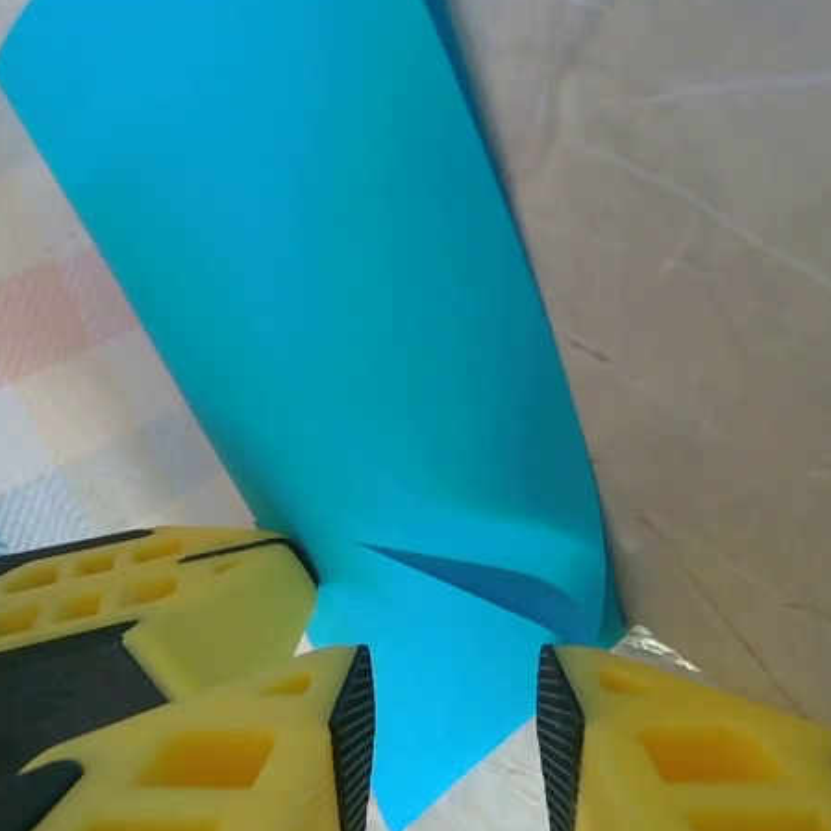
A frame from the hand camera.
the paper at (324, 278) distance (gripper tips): 0.057 metres.
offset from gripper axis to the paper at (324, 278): 0.018 metres to the left, 0.044 metres up.
